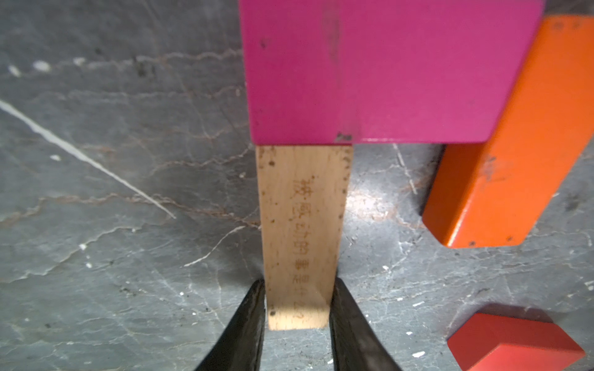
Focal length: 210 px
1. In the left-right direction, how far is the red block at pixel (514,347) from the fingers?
My estimate is 11 centimeters to the right.
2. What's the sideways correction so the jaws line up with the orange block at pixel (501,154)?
Roughly 5 centimeters to the right for the orange block at pixel (501,154).
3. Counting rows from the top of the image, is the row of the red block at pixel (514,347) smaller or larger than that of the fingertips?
The row number is larger for the red block at pixel (514,347).
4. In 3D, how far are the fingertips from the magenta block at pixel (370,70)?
Approximately 9 centimeters.
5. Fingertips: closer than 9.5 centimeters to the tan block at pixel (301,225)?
yep
